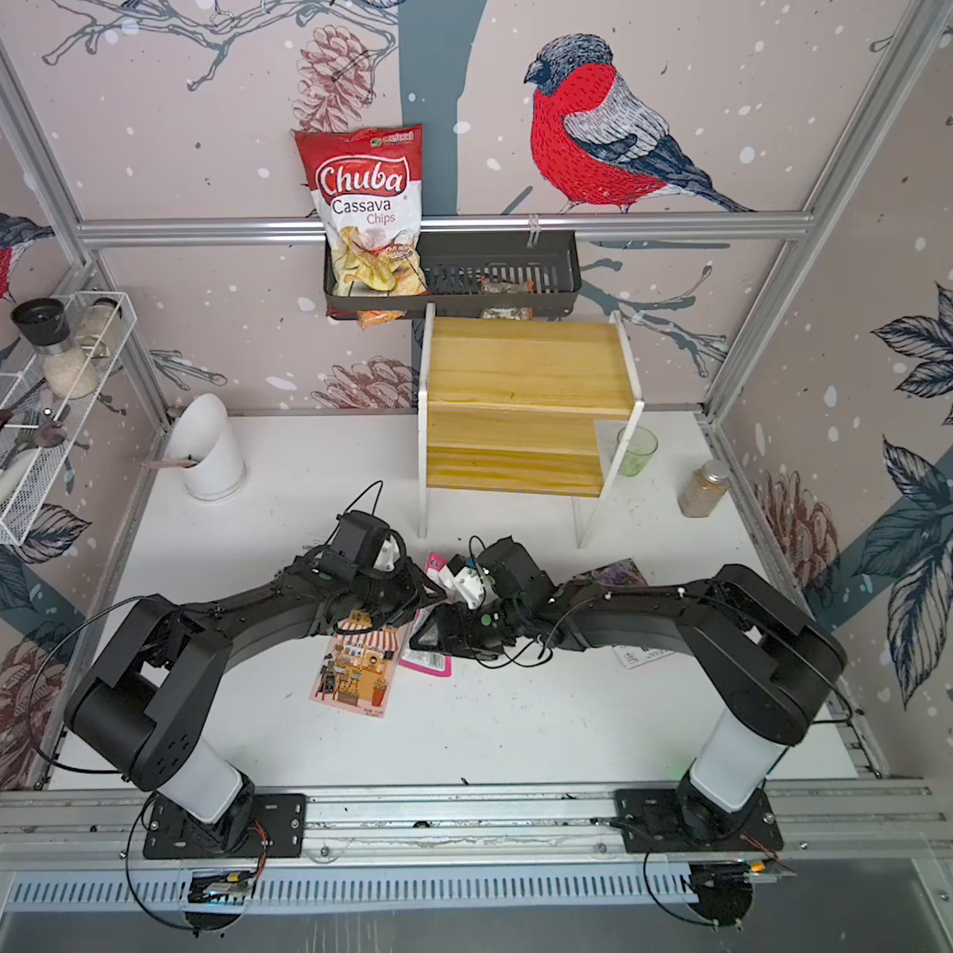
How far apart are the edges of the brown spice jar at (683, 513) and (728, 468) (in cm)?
11.8
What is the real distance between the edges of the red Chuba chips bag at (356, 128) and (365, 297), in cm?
23.6
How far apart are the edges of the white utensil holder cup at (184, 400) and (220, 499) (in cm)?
19.1
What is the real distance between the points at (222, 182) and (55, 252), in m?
0.293
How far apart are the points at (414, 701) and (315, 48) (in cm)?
93.2
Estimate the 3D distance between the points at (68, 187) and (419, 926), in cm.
114.4
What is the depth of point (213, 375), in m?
1.225
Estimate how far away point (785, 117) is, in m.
0.854
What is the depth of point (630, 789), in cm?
76.6
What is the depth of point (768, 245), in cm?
101.6
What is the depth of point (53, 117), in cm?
82.5
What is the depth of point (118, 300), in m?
0.907
